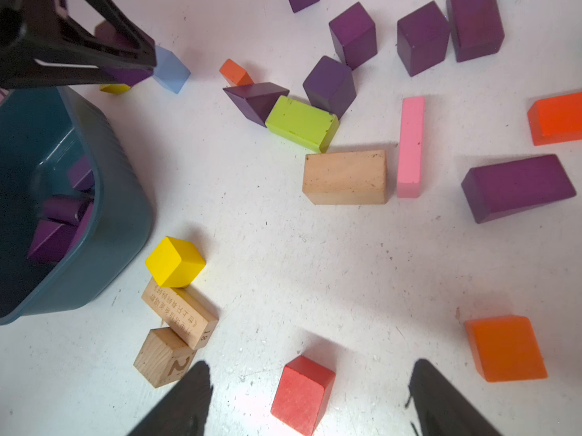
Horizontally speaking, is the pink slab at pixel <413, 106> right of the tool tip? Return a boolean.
true
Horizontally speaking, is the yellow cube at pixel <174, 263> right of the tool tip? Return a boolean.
false
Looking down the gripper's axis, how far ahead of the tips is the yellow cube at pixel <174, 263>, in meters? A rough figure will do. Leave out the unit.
0.12
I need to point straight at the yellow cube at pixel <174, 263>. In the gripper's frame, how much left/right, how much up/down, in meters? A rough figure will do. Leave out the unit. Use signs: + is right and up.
[-0.12, -0.04]
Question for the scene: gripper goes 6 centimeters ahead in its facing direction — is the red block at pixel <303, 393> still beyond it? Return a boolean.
false
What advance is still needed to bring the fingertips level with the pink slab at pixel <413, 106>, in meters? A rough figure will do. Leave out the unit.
0.14
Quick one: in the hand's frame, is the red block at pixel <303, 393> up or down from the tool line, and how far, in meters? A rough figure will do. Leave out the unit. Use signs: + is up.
-0.08
